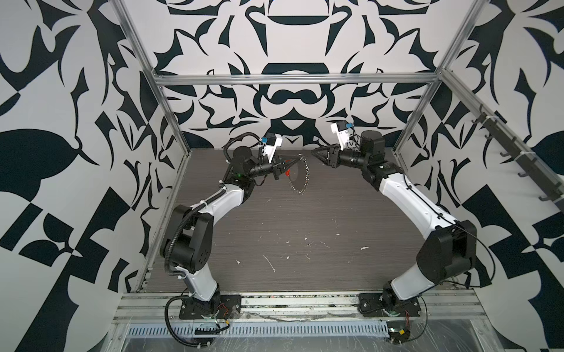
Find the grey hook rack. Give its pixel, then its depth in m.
(496, 130), 0.663 m
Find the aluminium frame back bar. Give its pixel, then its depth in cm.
(426, 79), 97.8 cm
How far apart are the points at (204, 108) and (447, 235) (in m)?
1.056
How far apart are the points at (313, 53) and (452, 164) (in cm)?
70.8
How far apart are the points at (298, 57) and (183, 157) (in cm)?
83.0
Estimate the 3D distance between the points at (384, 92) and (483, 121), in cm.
41.9
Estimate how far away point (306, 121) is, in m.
1.160
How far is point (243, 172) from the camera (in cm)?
67.5
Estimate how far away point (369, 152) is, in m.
0.639
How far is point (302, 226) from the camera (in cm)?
96.3
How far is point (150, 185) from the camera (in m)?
0.958
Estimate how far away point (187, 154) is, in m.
1.262
